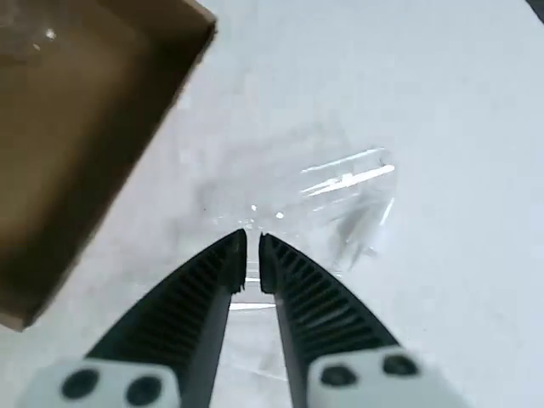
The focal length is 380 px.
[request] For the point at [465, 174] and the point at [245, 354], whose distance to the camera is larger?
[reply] The point at [465, 174] is further away.
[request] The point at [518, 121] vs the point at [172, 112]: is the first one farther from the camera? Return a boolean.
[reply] True
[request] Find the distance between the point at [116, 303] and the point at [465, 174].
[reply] Close to 25.8 centimeters.
